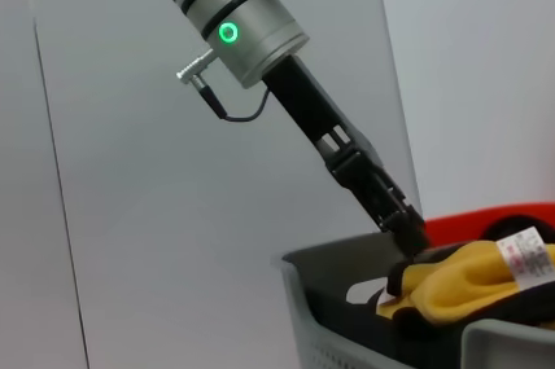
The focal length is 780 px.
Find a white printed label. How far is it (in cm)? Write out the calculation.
Location: (525, 258)
Opposite edges: (510, 269), (546, 251)
Apparent size = sqrt((546 - 510)**2 + (269 - 251)**2) = 40 px
True size ~ 2.2 cm
Distance from the camera = focal length * true size / apparent size = 780 * 2.2 / 40 = 42.9 cm
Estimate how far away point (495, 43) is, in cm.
73.7
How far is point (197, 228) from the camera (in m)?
0.814
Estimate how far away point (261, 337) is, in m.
0.822
